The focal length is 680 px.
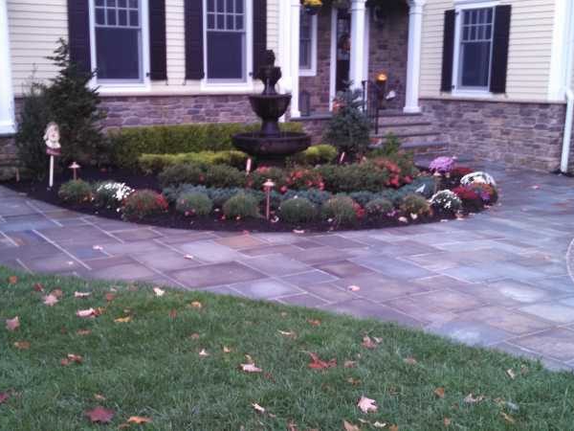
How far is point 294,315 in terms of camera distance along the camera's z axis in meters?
4.32

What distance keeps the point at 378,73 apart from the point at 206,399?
1301cm

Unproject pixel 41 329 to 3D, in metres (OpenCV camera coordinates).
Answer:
(-1.40, 0.65, 3.88)

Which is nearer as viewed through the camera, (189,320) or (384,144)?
(189,320)

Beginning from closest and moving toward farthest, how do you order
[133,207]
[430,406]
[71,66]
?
[430,406] → [133,207] → [71,66]

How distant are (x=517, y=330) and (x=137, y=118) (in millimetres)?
8318

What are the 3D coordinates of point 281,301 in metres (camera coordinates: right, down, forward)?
(-0.04, 0.60, 4.78)

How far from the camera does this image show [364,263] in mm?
5801

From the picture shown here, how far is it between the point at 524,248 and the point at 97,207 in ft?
15.1

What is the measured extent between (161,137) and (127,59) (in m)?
1.45

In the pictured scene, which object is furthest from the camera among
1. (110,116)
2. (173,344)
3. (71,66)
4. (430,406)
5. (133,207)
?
(110,116)

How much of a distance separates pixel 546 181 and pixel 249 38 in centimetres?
561

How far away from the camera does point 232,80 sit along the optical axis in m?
12.1

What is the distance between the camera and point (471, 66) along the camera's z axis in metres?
13.5

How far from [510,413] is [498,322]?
1468 mm

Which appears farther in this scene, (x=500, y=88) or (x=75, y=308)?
(x=500, y=88)

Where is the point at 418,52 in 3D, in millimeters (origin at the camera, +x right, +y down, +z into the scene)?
(2724, -3380, 14189)

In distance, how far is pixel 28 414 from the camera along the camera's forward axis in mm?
2907

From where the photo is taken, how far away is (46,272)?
530 centimetres

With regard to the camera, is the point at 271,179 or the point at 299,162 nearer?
the point at 271,179

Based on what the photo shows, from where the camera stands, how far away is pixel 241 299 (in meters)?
4.63

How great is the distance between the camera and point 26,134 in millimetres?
9013

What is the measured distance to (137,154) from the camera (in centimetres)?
1059
